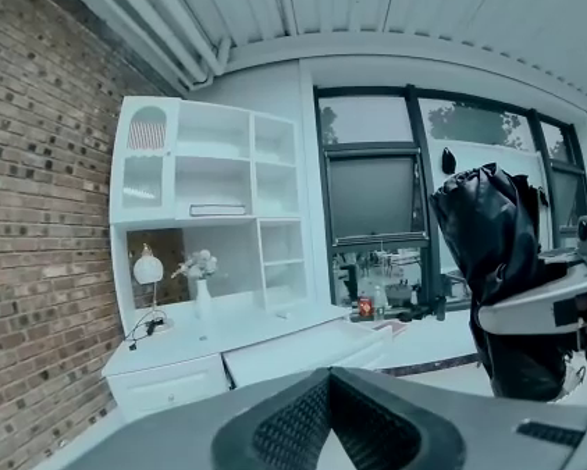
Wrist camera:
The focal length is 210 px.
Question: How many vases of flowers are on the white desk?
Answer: There is one vase of flowers on the desk.

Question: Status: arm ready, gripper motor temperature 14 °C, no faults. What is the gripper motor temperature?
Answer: 14 °C

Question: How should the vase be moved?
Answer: Grip it gently around the body and keep it upright so the flowers don't tip it over.

Question: From the camera's point of view, which is nearer: point <345, 263> or point <135, 310>? Tell me briefly.
Answer: It's point <135, 310>.

Question: Which of the spot at pixel <501, 264> and point <394, 152> is at the front, depth-wise? Tell me briefly.
Answer: Going with the spot at pixel <501, 264>.

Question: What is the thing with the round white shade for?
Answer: Giving light

Question: what is distance of point <456, 312> to the camera
Tell me briefly.
Answer: 143 cm from the camera.

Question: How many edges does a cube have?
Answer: Twelve edges

